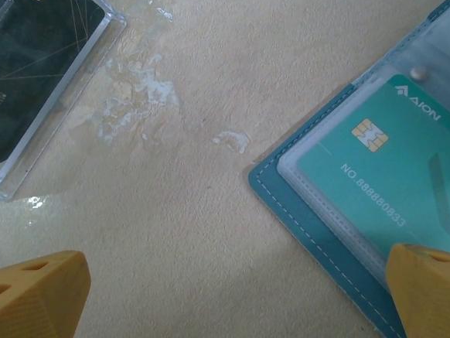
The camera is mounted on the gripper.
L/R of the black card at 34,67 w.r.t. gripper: left
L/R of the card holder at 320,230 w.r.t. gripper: right
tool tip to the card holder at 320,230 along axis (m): 0.015
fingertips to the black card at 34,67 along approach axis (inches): 2.6
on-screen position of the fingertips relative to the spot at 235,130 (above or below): below
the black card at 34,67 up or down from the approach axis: up
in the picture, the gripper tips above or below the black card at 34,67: below
